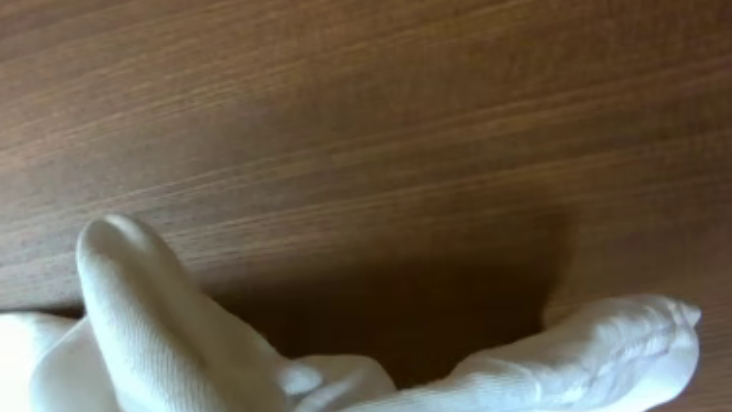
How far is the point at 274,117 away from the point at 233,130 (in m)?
0.02

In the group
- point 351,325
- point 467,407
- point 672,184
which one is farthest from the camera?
point 351,325

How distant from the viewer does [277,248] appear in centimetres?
30.7

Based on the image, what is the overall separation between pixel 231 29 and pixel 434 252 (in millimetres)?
149

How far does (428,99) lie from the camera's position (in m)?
0.30

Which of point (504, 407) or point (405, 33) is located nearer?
point (504, 407)

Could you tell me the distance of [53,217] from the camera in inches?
12.94

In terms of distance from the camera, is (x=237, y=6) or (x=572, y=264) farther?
(x=237, y=6)

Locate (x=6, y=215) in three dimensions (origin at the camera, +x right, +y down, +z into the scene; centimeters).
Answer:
(-20.7, 0.6, 33.4)

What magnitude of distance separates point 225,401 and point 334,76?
234mm

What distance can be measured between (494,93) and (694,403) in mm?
151

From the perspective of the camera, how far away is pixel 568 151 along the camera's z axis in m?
0.29

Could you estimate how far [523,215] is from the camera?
288 mm

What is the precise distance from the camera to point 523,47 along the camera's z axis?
0.29m

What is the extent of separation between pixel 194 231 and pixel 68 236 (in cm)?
7.7

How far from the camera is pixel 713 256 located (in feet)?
0.91

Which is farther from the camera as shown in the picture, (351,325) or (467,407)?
(351,325)

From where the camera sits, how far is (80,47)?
32.6 cm

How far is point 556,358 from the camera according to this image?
0.851 feet

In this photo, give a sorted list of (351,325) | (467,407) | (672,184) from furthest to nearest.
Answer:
(351,325), (672,184), (467,407)

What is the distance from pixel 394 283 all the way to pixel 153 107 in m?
0.15

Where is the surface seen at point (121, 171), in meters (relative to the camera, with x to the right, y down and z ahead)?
(-0.131, -0.019, 0.322)

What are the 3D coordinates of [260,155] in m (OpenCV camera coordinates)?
(-0.053, -0.025, 0.309)
